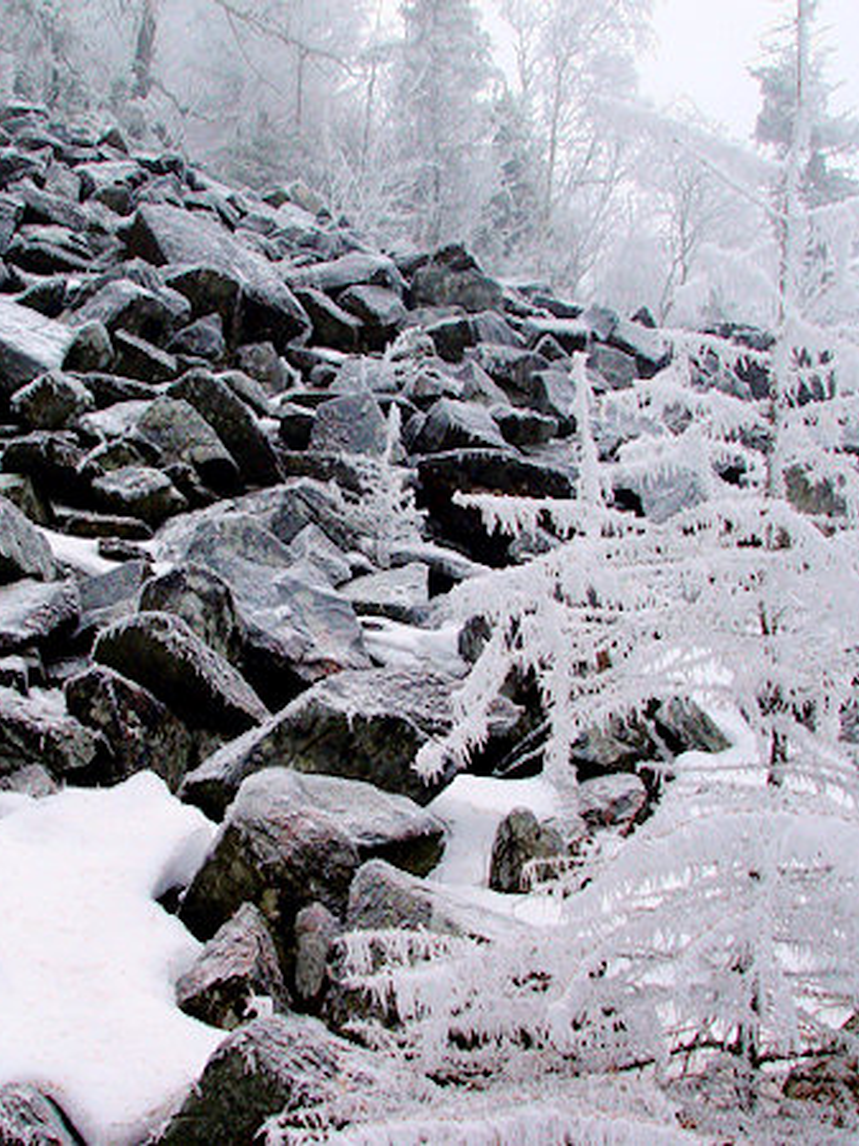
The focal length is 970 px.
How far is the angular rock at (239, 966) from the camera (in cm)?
241.0
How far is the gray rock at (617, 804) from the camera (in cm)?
342.2
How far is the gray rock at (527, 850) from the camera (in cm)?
303.3
